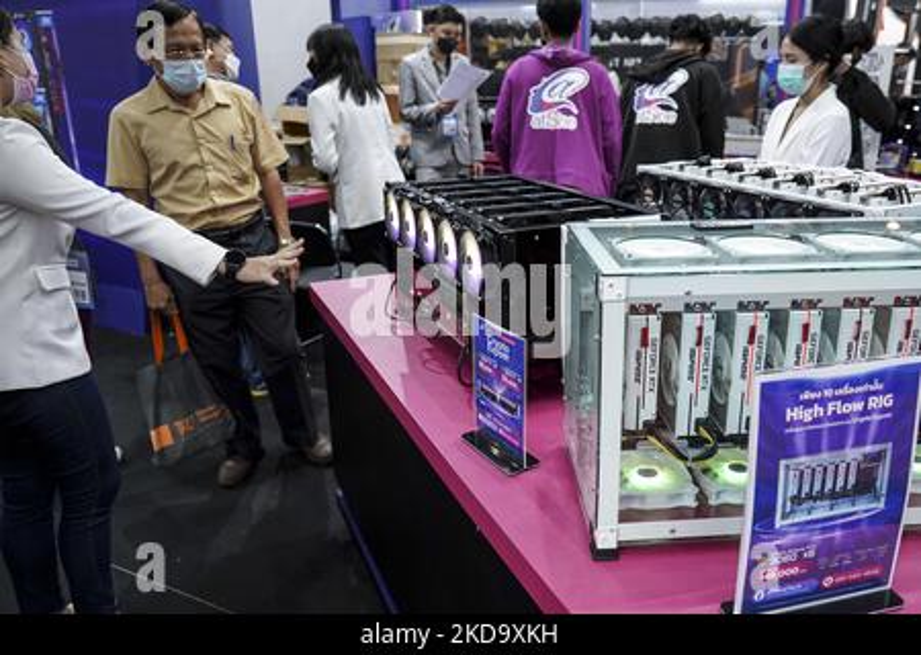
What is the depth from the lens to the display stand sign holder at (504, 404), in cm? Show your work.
Edges: (489, 320), (503, 470)
Physical span across the line of sight ≈ 26.3 cm
Span in pixels = √((503 − 489)² + (470 − 320)²) = 151 px
Focal length ≈ 760 px
Distance = focal length × physical span / span in pixels = 760 × 26.3 / 151 = 132.4 cm
